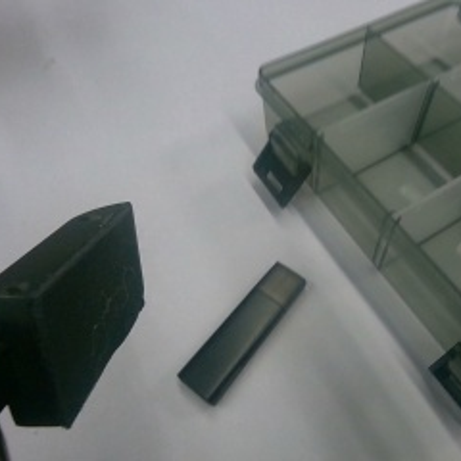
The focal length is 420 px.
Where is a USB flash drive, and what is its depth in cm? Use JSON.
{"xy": [242, 333], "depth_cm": 16.0}
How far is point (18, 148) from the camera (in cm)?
22.2
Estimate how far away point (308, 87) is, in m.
0.211
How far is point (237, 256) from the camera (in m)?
0.187
